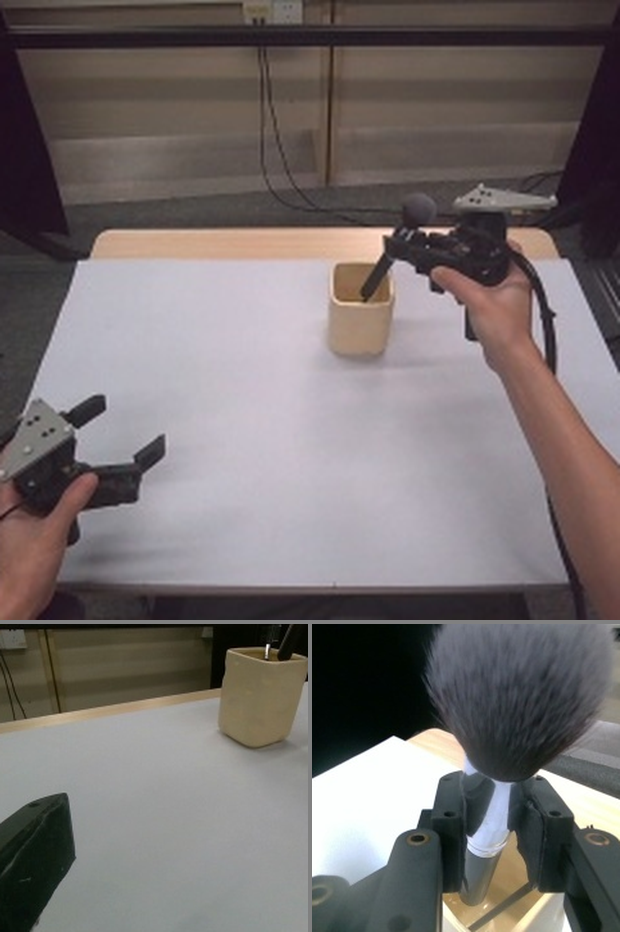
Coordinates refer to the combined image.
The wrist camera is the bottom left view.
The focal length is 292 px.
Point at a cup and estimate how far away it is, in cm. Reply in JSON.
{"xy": [260, 687], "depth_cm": 33.0}
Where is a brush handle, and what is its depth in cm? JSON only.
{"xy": [290, 641], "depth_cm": 34.1}
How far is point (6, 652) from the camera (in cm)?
120.4
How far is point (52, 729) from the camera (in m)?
0.40
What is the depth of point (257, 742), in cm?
37.0
